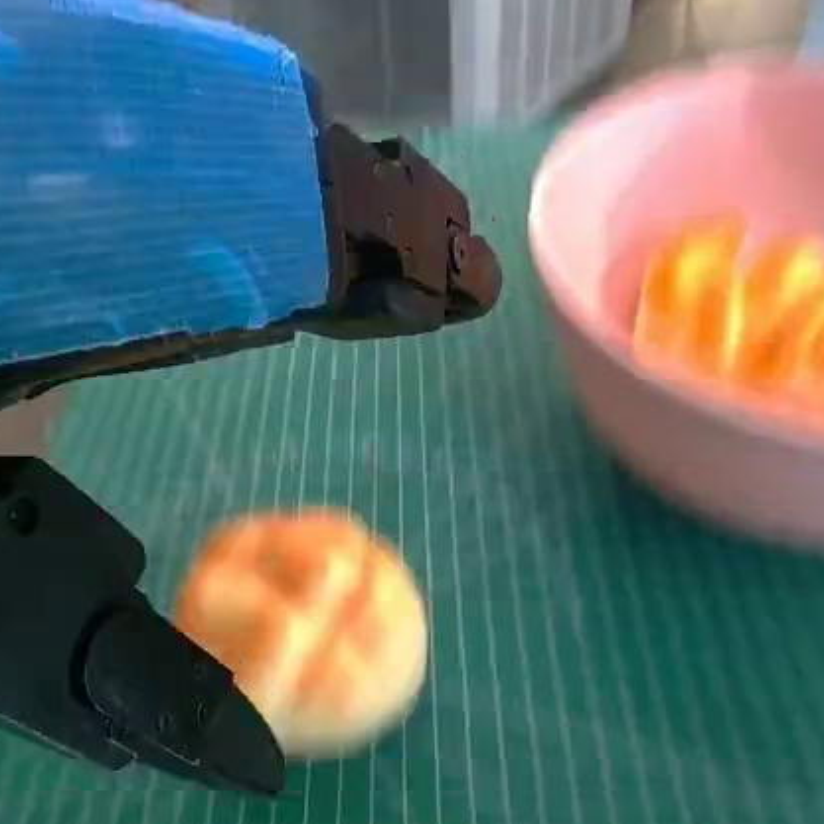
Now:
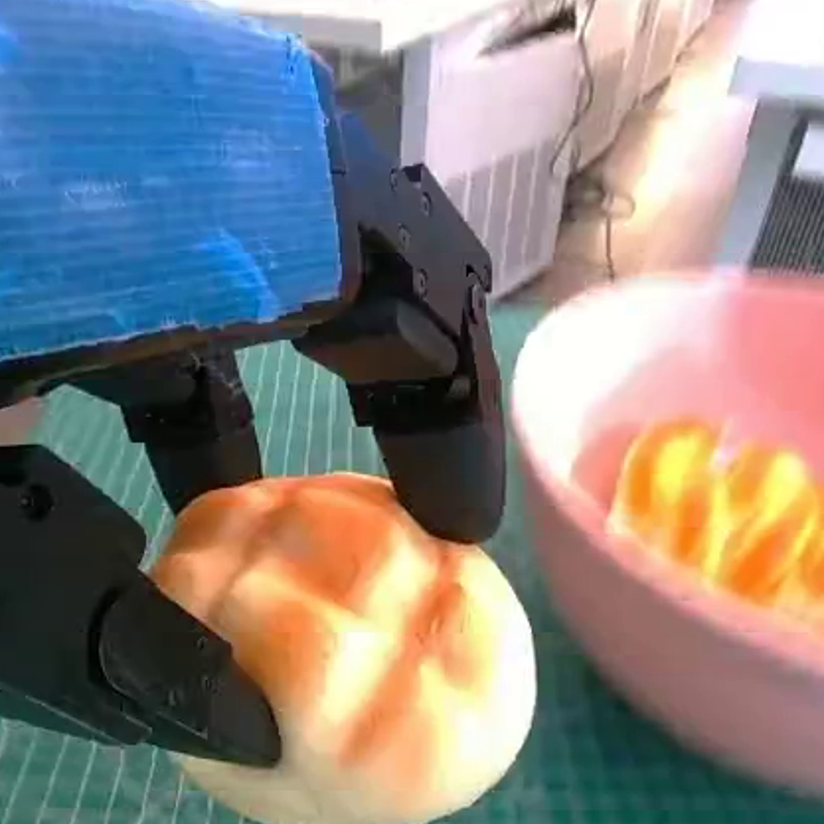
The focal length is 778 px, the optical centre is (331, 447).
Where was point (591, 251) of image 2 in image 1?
[671, 27]
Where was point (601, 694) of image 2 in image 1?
[628, 486]
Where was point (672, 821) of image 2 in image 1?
[686, 587]
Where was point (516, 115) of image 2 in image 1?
out of view
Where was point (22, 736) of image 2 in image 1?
hidden
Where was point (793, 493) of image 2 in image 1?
[807, 281]
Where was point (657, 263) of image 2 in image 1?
[747, 31]
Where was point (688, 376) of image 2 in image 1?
[717, 175]
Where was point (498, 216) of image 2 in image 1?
[563, 1]
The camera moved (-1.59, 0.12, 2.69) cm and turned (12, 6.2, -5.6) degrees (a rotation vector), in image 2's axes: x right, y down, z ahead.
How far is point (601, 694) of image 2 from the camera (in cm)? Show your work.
Same point in image 1: (628, 486)
Lens distortion: small
With the camera's turn undone = (628, 486) rotated by (-12, -6.2, 5.6) degrees = (531, 674)
Shift in x = 531 - 601 = -70 px
Pixels from centre = 531 - 331 = 200 px
Depth = (focal length * move right - pixels from centre * move ahead) / shift = (778 * (-1.59) - 200 * 2.69) / (-70) = (-1237.02 - 538) / (-70) = -1775.02 / (-70) = 25.4 cm
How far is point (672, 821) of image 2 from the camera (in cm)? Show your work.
Same point in image 1: (686, 587)
Lens distortion: small
With the camera's turn undone = (686, 587) rotated by (-12, -6.2, 5.6) degrees = (585, 786)
Shift in x = 585 - 672 = -87 px
Pixels from centre = 585 - 331 = 254 px
Depth = (focal length * move right - pixels from centre * move ahead) / shift = (778 * (-1.59) - 254 * 2.69) / (-87) = (-1237.02 - 683.26) / (-87) = -1920.28 / (-87) = 22.1 cm
